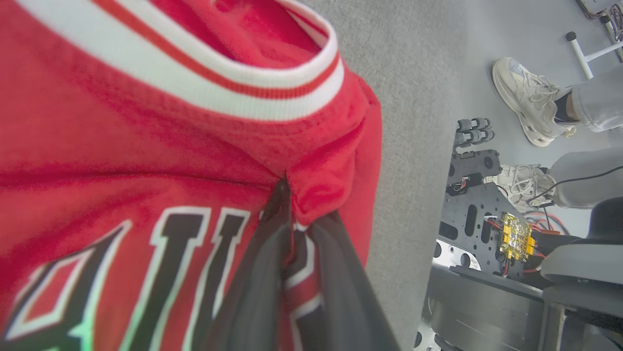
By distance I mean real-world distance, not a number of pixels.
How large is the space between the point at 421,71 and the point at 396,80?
28 millimetres

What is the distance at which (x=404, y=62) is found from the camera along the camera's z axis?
0.566 ft

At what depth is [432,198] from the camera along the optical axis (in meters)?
0.165

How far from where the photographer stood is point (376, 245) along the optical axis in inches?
5.59

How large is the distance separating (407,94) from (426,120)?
0.077 feet

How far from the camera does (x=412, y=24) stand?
0.601ft

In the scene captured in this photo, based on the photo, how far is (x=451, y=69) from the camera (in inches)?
7.46

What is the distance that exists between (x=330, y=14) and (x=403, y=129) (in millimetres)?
90

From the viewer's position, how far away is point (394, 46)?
17.1cm

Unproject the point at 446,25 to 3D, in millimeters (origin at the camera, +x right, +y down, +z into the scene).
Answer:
(116, -122, 199)

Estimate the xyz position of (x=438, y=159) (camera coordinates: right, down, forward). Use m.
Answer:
(0.093, -0.006, 0.171)

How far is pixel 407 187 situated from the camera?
6.15 inches

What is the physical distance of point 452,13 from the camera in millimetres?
204

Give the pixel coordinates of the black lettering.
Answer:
[170, 263]

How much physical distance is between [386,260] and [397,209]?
0.104 ft
